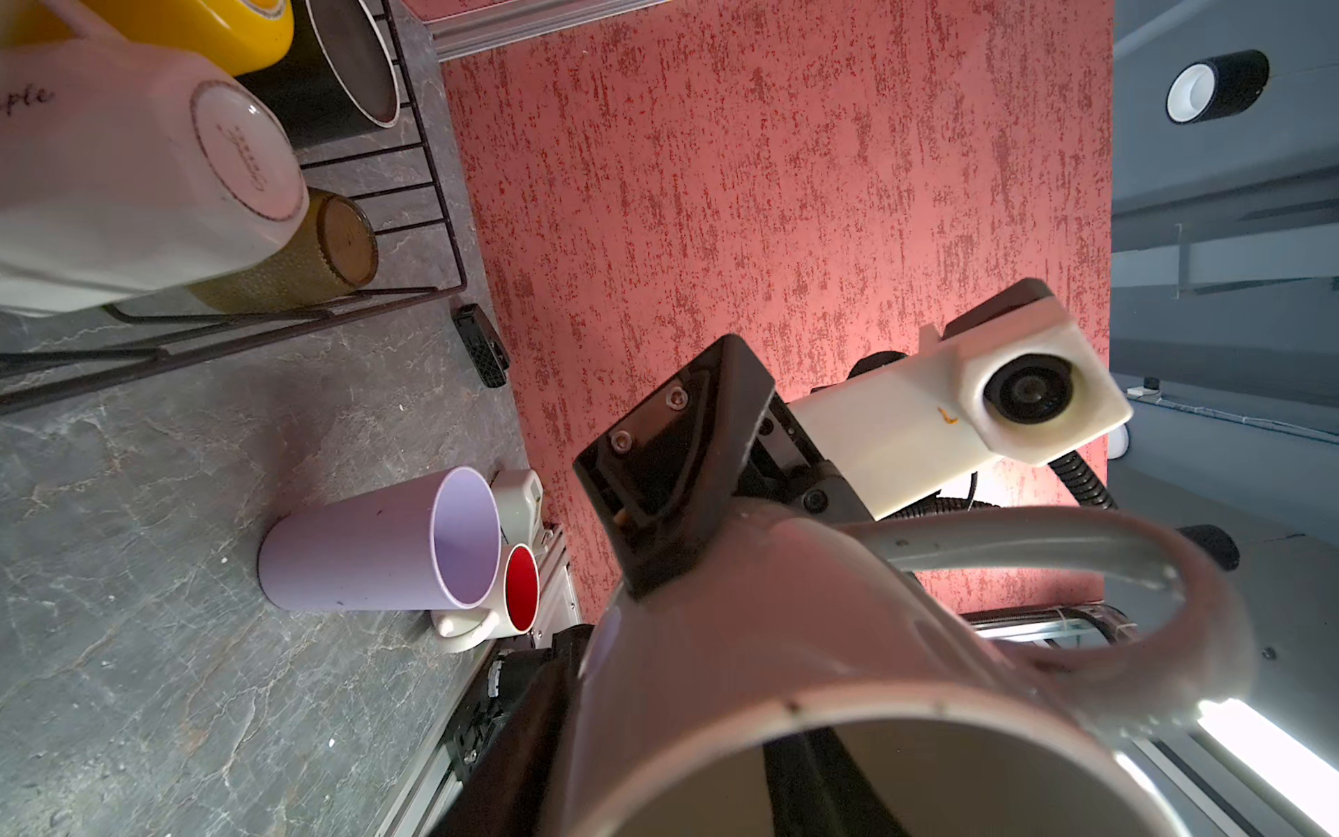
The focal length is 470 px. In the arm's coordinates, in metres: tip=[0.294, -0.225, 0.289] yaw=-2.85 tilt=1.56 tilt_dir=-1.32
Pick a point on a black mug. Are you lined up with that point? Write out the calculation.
Black mug: pixel (347, 65)
Where the gripper would land if lowered vertically: left of the picture
Gap right in the picture ≈ -0.160 m (measured in the arm's xy plane; from this camera angle, the point appears right of the landing spot)
Gap up in the picture ≈ 0.274 m
Picture right, in the arm's axes = (cos(yaw), sin(yaw)) = (cos(-2.85), sin(-2.85)) = (-0.958, -0.287)
Picture up, in the arm's axes = (-sin(yaw), cos(yaw)) = (0.287, -0.958)
Move = gap right × picture right + gap up × picture up = -0.160 × (-0.958, -0.287) + 0.274 × (0.287, -0.958) = (0.232, -0.217) m
Goal = tip + move = (0.294, -0.225) + (0.232, -0.217) = (0.526, -0.442) m
Distance to move = √(0.232² + (-0.217)²) = 0.318 m
Lined up (within 0.02 m)? 0.318 ≥ 0.02, so no
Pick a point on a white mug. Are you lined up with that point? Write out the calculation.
White mug: pixel (131, 166)
Where the gripper would land if lowered vertically: left of the picture
Gap right in the picture ≈ -0.117 m (measured in the arm's xy plane; from this camera angle, the point appears right of the landing spot)
Gap up in the picture ≈ 0.114 m
Picture right, in the arm's axes = (cos(yaw), sin(yaw)) = (cos(-2.85), sin(-2.85)) = (-0.958, -0.287)
Picture up, in the arm's axes = (-sin(yaw), cos(yaw)) = (0.287, -0.958)
Move = gap right × picture right + gap up × picture up = -0.117 × (-0.958, -0.287) + 0.114 × (0.287, -0.958) = (0.145, -0.076) m
Goal = tip + move = (0.294, -0.225) + (0.145, -0.076) = (0.439, -0.301) m
Distance to move = √(0.145² + (-0.076)²) = 0.164 m
Lined up (within 0.02 m)? 0.164 ≥ 0.02, so no
